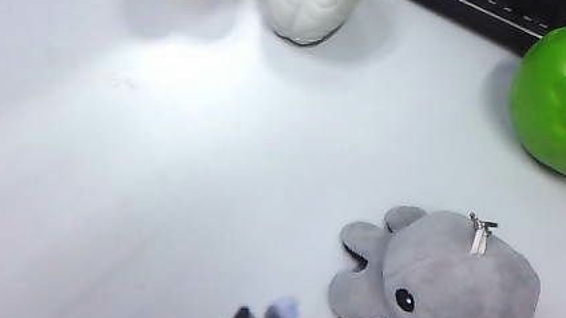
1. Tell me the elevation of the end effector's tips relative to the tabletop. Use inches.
The drop is 6.5 inches.
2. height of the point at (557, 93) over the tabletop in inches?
It's 2.1 inches up.
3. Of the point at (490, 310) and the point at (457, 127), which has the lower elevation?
It's the point at (457, 127).
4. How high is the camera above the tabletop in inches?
It's 10.3 inches up.
